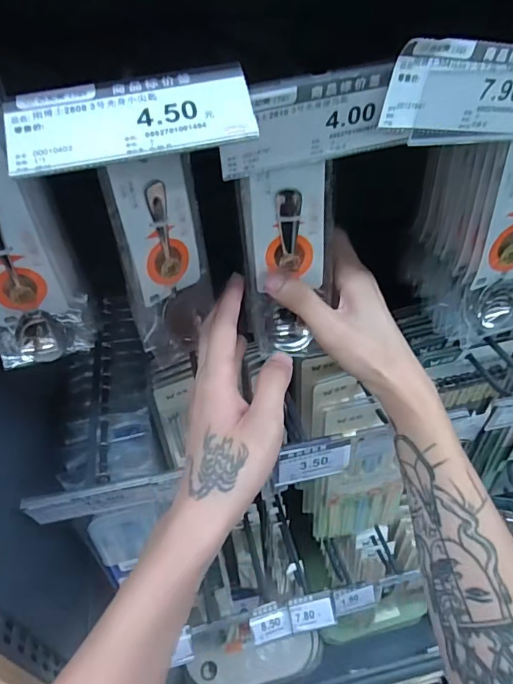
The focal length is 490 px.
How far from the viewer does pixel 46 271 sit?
34.2 cm

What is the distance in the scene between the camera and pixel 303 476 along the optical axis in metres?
0.423

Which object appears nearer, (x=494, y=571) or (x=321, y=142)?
(x=321, y=142)

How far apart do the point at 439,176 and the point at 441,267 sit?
0.268 feet

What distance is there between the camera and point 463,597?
325 millimetres

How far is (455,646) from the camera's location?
329 mm

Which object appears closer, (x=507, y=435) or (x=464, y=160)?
(x=464, y=160)

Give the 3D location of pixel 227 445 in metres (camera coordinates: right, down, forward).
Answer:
(-0.018, 0.064, 0.305)

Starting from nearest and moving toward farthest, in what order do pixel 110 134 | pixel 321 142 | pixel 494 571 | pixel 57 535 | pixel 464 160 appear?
pixel 110 134
pixel 321 142
pixel 494 571
pixel 464 160
pixel 57 535

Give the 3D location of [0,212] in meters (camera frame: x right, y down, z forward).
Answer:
(-0.158, -0.080, 0.303)

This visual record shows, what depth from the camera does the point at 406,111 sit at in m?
0.235

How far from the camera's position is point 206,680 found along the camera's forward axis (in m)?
0.992

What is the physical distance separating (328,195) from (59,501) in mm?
307

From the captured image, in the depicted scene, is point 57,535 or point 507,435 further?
point 507,435

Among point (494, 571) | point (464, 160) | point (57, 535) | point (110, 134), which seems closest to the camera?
point (110, 134)

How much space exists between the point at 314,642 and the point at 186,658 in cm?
52.4

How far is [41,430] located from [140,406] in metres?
0.102

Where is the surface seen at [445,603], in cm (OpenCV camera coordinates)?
(12.9, 17.9, 33.5)

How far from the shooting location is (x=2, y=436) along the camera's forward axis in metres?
0.451

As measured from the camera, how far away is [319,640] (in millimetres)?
1025

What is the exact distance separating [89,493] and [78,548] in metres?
0.118

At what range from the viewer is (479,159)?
0.379m

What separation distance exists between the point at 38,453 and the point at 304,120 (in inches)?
15.65
